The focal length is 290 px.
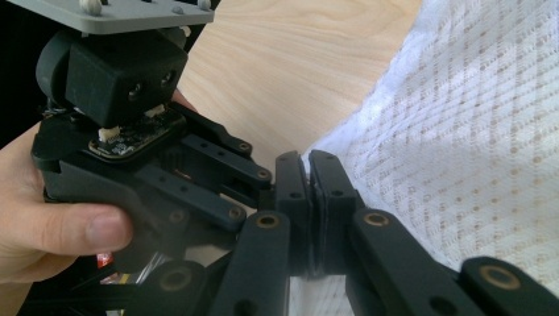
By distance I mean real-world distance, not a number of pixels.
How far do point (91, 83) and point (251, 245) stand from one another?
0.060m

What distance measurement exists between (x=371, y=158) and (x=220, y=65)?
0.689 feet

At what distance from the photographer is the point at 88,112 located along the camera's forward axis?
8.1 centimetres

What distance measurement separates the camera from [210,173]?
0.108 meters

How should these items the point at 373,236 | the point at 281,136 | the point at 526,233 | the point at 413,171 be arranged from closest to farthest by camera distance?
the point at 373,236 < the point at 526,233 < the point at 413,171 < the point at 281,136

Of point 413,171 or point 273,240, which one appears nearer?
point 273,240

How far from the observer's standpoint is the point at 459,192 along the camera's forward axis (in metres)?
0.123

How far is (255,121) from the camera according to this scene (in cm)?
23.4

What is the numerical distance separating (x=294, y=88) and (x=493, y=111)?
5.07 inches

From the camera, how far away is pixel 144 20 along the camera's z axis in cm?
7.6

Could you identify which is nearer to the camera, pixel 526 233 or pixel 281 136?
pixel 526 233

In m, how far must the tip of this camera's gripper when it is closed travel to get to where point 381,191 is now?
0.058

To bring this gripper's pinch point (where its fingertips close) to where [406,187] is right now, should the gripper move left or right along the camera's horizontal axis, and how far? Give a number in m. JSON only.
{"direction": "right", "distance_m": 0.054}

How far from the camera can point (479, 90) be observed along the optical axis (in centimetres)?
12.3

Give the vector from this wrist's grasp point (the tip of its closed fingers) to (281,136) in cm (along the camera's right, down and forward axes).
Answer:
(-0.7, -2.5, 9.7)

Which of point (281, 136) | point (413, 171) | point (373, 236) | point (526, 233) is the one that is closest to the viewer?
point (373, 236)

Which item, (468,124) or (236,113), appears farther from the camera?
(236,113)

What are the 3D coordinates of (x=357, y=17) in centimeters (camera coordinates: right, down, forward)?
(5.5, -9.8, 19.7)

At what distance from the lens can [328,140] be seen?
0.180m

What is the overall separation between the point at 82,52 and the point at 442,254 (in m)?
0.148

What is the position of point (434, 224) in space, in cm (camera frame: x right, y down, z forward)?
(7.0, 3.0, 12.8)

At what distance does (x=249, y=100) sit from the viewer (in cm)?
24.9

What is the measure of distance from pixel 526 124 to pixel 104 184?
0.486ft

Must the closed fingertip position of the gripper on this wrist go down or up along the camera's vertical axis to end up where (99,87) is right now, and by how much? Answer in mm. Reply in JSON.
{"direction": "up", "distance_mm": 27}

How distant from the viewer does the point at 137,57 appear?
0.080 m

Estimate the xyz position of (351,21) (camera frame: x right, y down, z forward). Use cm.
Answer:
(5.1, -9.6, 19.9)
